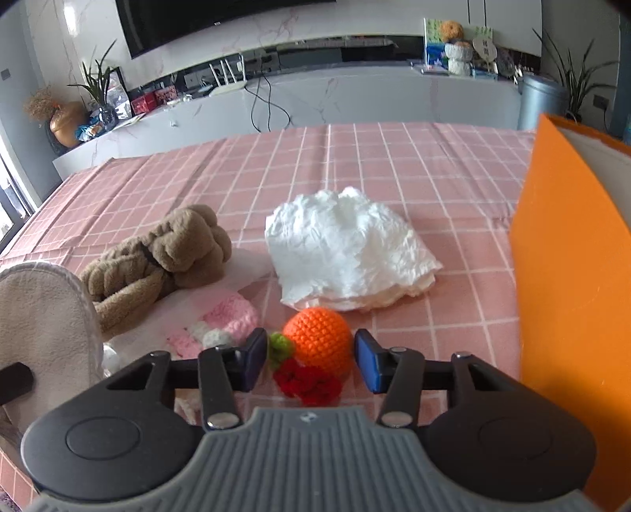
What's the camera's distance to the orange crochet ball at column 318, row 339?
144 mm
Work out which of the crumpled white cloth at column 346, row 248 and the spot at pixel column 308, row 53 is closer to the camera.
The crumpled white cloth at column 346, row 248
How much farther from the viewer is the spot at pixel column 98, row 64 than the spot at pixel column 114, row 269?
1032 mm
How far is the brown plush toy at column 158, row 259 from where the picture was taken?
178 mm
